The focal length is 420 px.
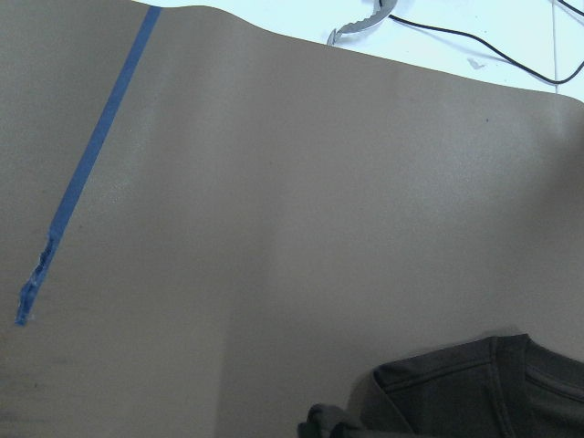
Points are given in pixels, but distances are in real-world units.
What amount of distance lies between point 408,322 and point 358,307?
1.30 inches

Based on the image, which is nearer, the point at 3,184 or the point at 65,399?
the point at 65,399

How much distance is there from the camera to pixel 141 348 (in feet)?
0.818

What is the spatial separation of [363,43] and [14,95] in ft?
1.146

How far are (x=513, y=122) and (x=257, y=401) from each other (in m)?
0.278

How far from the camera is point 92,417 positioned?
0.769 feet

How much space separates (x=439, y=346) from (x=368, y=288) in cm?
5.6

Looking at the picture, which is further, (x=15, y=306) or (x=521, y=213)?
(x=521, y=213)

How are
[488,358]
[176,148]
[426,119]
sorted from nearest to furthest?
1. [488,358]
2. [176,148]
3. [426,119]

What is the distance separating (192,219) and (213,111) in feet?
0.280

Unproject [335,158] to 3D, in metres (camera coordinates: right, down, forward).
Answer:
(0.031, -0.046, 0.307)

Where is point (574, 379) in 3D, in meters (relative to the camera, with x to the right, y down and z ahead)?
(0.177, 0.099, 0.265)

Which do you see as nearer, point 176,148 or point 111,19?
point 176,148

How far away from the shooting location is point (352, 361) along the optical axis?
0.845 feet

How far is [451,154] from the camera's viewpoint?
31.6cm

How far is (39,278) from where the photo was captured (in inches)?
10.17

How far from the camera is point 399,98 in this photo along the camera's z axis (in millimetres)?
330

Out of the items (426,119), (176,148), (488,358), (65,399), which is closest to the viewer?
(65,399)

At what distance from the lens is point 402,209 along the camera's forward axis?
0.297 meters

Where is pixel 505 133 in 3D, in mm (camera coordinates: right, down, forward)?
(164, -68, 327)

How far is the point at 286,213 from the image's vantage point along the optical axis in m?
0.288

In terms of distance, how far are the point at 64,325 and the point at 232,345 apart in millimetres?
99

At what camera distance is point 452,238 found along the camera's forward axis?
0.292 meters
